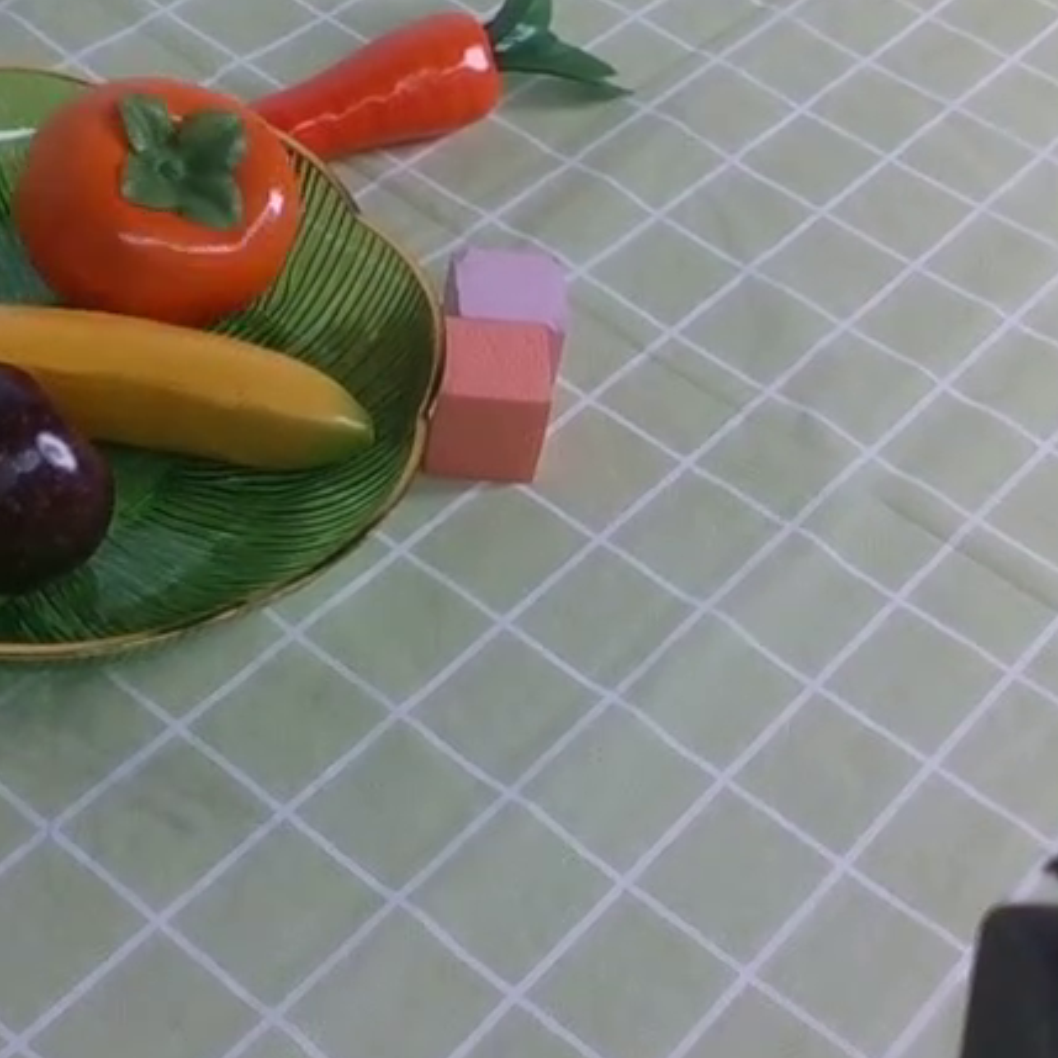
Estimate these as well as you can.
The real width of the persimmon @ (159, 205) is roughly 8.5 centimeters.
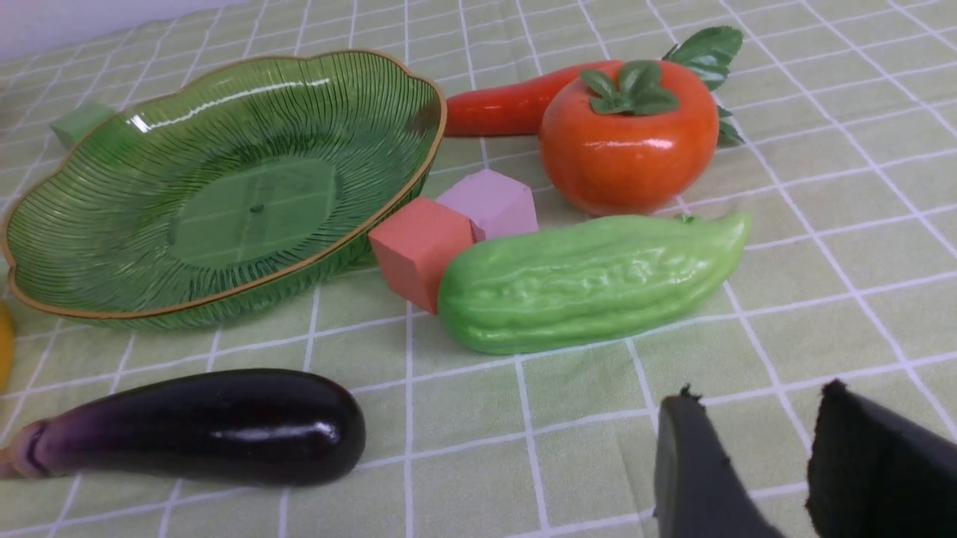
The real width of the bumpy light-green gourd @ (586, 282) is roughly 4.8 centimeters.
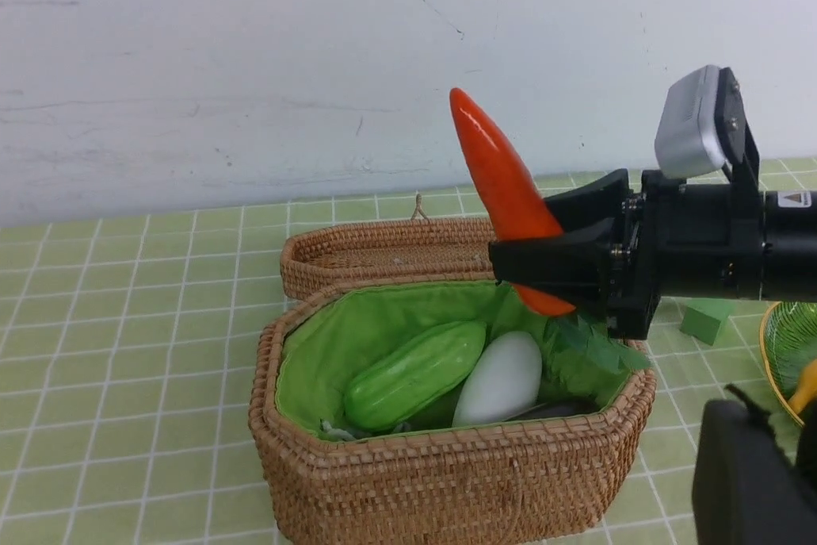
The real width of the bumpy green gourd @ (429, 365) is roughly 4.7 centimeters.
